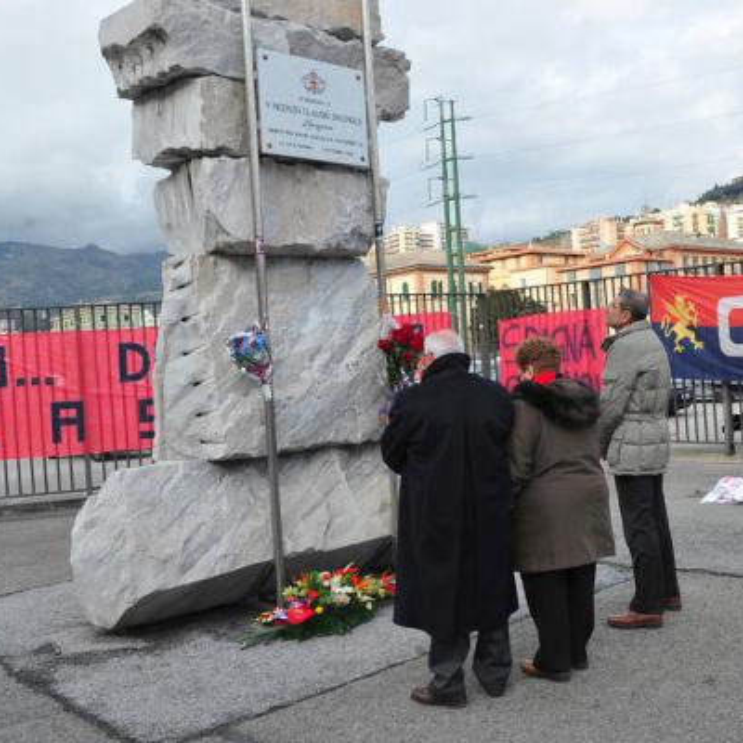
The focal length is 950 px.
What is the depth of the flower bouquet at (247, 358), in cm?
555.1
